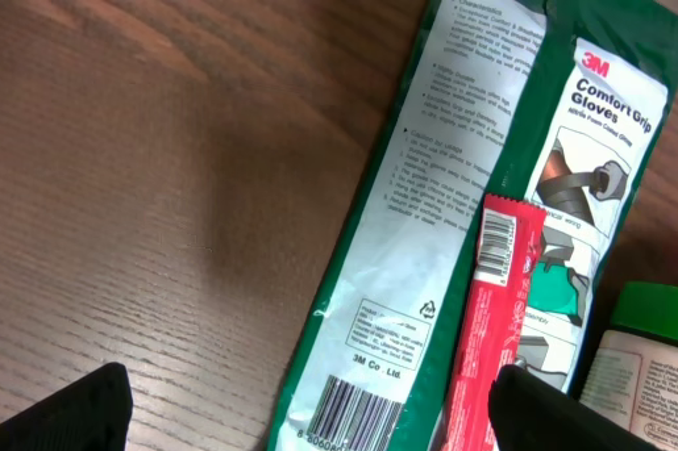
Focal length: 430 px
<question>In the photo, does the black printed barcode at (354, 418) lie right or left of the red snack bag at (512, 218)?</question>
<answer>left</answer>
<question>to avoid bumping into the green pack at (536, 94), should the gripper go left or right?</question>
<answer>left</answer>
<question>In the image, which vertical direction moves the gripper away from the green pack at (536, 94)?</question>
<answer>down</answer>
